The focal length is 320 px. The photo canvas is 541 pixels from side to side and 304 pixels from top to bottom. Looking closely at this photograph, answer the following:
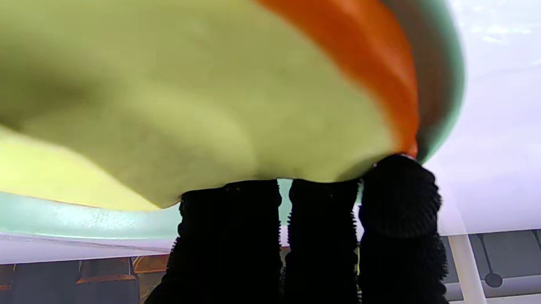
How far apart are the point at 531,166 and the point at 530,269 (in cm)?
26.3

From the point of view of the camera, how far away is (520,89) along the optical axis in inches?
4.31

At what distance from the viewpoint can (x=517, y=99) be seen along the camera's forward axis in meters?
0.116

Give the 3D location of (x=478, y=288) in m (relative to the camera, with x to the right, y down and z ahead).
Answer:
(0.227, 0.150, 0.355)

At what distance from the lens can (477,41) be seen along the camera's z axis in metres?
0.087

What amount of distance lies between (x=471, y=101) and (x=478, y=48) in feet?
0.098

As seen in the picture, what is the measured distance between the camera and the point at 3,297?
15.12 inches

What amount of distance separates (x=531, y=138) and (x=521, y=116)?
30 mm

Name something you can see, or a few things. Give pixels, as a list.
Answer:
- bread slice (158, 55)

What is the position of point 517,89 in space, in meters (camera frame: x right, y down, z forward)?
(0.083, -0.021, 0.110)

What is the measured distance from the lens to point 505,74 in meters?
0.102

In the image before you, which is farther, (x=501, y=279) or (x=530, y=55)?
(x=501, y=279)

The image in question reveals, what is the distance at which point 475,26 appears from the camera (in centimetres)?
8.2

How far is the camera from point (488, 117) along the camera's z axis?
0.126 m

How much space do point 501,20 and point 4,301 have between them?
544 mm

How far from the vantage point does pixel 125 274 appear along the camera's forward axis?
15.19 inches

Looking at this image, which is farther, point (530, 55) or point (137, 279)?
point (137, 279)
